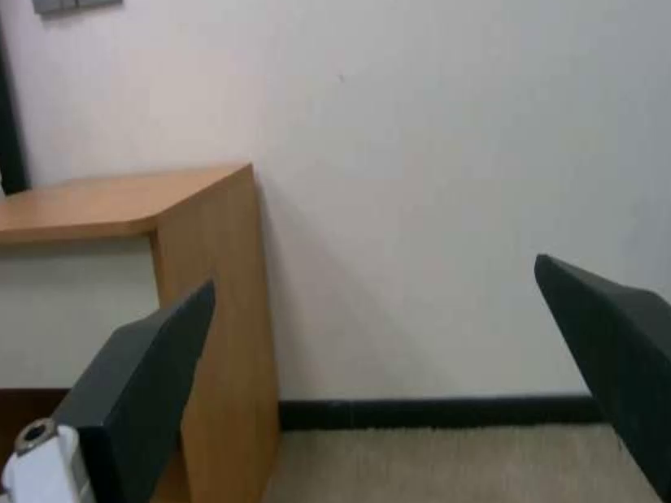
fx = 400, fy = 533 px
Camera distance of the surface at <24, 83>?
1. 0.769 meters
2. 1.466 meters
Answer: 1. 0.769 meters
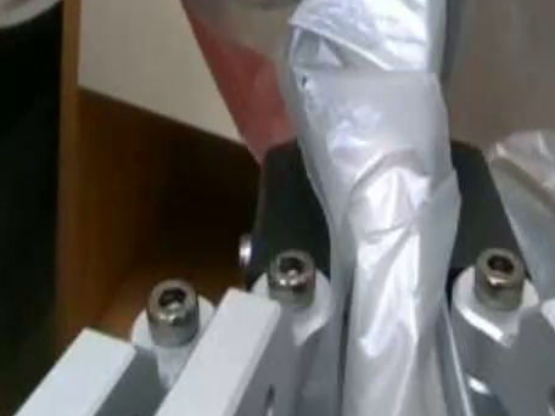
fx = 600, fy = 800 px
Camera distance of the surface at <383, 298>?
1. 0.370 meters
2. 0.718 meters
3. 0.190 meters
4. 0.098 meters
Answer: 4. 0.098 meters
